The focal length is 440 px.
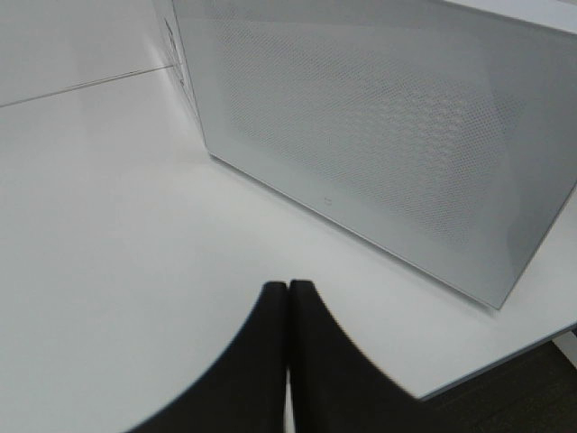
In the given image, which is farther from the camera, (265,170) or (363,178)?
(265,170)

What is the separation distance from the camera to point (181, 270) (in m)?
0.422

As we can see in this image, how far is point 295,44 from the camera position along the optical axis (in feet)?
1.110

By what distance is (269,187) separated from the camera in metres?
0.492

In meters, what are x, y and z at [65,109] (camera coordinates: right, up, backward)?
(-0.296, 0.117, -0.600)

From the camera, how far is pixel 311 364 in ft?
0.256

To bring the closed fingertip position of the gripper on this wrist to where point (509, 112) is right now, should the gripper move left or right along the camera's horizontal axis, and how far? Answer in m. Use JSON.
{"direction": "right", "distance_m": 0.129}

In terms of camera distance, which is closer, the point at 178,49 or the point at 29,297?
the point at 29,297

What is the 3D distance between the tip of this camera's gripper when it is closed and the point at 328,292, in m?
0.287

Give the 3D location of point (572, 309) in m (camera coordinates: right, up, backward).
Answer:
(0.243, -0.096, -0.381)

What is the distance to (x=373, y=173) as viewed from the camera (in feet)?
1.200

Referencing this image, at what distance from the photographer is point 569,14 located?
0.731 feet

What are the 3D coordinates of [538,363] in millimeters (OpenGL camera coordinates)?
(634, -420, -1130)

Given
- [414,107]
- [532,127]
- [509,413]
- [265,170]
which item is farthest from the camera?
[509,413]

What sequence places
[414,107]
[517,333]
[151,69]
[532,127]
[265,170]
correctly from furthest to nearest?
1. [151,69]
2. [265,170]
3. [517,333]
4. [414,107]
5. [532,127]

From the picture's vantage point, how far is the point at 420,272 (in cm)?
41.0

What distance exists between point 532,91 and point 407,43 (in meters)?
0.078

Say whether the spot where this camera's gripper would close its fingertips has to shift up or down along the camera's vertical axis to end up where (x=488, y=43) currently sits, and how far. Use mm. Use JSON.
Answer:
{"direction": "up", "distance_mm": 115}

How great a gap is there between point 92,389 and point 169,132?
31.4 centimetres

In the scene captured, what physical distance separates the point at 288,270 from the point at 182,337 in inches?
4.32

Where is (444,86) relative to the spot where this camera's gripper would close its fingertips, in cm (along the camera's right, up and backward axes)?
(9.8, 10.0, -15.6)

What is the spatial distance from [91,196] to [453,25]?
0.401m

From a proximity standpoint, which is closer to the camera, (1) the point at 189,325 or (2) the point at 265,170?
(1) the point at 189,325

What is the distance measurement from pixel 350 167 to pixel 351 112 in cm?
5.5

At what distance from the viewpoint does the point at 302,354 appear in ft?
0.274

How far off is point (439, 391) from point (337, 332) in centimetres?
29.9

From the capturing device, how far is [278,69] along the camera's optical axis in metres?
0.367
